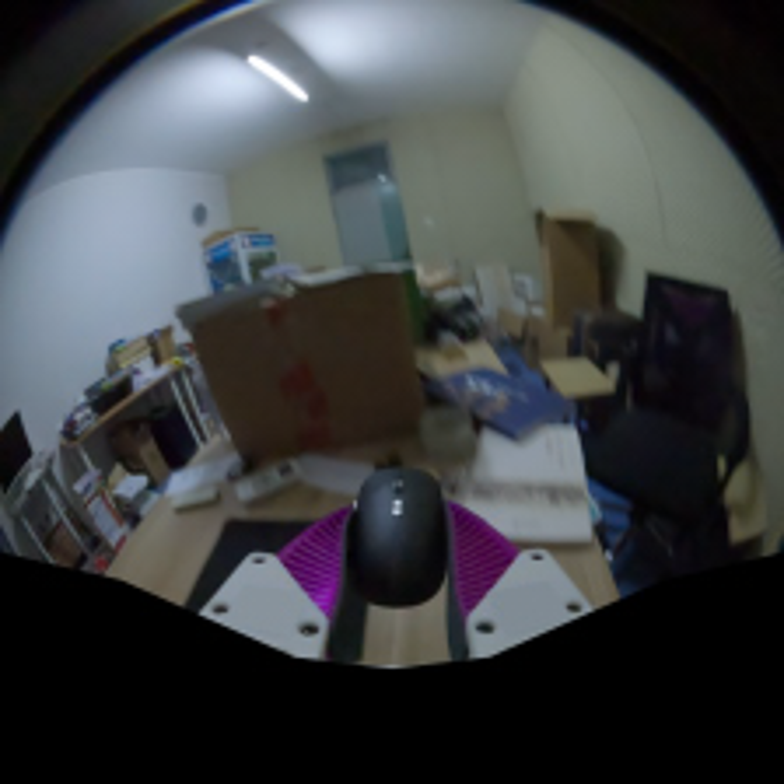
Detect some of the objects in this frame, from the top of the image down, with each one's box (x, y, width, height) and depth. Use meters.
1. brown cardboard box: [539, 214, 63, 115], 1.490 m
2. blue and white box: [203, 231, 77, 63], 2.939 m
3. brown cardboard box: [189, 273, 235, 189], 0.516 m
4. brown cardboard box: [497, 308, 31, 32], 2.509 m
5. brown cardboard box: [525, 315, 45, 56], 2.042 m
6. brown cardboard box: [150, 326, 25, 38], 2.132 m
7. brown cardboard box: [416, 340, 92, 38], 0.913 m
8. open white book: [455, 424, 137, 118], 0.365 m
9. white power strip: [234, 462, 67, 42], 0.499 m
10. black mouse pad: [186, 522, 182, 140], 0.376 m

